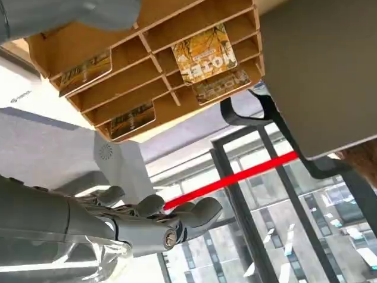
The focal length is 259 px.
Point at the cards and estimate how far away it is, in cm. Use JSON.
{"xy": [204, 54], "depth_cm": 25.3}
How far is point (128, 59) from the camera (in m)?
0.254
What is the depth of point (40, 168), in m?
2.573
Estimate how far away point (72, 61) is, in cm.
24.7
